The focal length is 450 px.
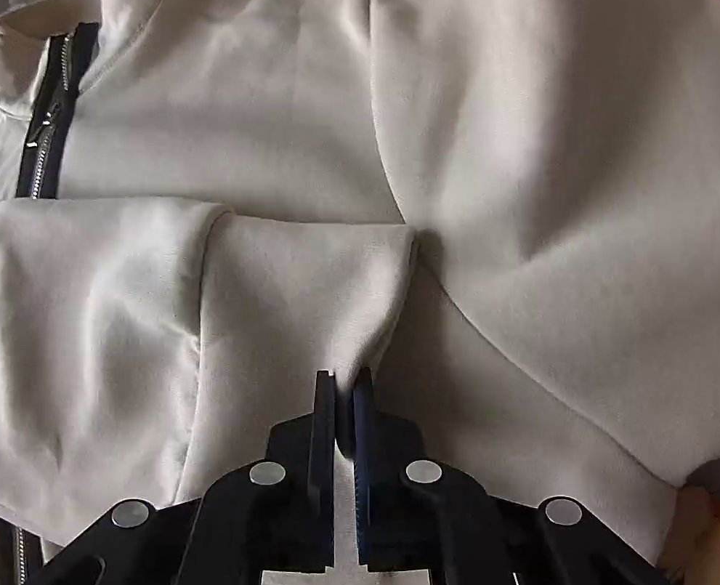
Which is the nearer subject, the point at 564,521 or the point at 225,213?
the point at 564,521

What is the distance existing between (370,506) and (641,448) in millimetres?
84

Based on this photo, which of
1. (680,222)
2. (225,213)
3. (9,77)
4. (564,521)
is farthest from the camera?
(9,77)

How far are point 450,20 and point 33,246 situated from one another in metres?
0.195

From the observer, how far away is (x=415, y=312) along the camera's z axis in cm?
12.5

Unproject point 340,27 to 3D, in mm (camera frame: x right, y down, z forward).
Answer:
(-7, -109, 162)

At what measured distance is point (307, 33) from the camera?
0.167 meters

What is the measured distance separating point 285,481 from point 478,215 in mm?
86

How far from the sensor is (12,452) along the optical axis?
0.452 feet

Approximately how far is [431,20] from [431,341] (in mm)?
113

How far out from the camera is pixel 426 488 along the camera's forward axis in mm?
74

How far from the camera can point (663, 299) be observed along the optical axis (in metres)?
0.105

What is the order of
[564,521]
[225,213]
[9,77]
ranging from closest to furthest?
[564,521] → [225,213] → [9,77]

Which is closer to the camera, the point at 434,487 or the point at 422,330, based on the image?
the point at 434,487

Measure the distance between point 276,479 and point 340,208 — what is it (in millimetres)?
92

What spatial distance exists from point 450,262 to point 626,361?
0.192 ft

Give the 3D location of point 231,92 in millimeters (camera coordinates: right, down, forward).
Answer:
(-53, -83, 167)

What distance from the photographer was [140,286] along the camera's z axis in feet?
0.442

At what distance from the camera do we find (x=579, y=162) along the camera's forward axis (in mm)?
112

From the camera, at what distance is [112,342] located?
137 mm

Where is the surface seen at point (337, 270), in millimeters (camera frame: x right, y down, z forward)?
(-6, -6, 126)

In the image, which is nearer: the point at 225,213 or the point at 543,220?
the point at 543,220

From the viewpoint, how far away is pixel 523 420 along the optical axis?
0.113 m
